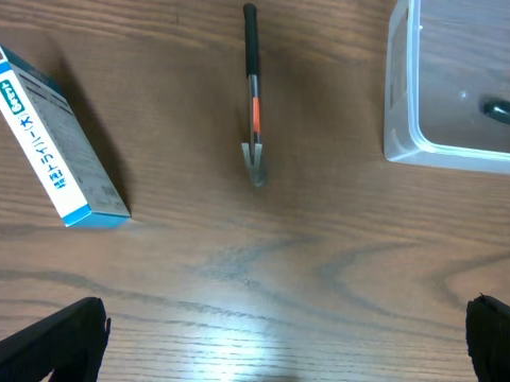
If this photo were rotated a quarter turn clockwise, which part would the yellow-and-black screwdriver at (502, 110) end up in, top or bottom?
bottom
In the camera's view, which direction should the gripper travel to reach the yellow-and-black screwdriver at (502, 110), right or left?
right
